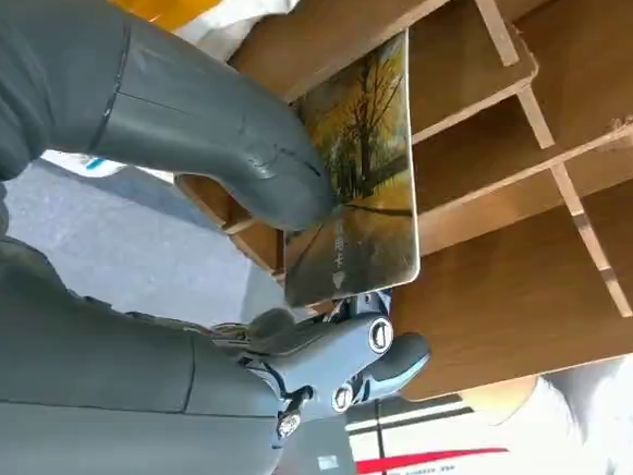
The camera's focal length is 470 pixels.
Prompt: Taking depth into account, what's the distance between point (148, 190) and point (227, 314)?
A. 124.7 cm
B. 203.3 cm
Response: A

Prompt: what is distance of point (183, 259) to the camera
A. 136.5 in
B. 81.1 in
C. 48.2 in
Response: B

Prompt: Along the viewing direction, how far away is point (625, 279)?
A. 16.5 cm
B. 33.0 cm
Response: A

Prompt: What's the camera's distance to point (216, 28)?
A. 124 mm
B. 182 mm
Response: A

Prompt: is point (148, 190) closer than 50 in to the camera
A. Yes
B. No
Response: B

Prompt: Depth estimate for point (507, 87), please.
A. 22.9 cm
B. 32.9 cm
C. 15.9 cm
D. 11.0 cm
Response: D

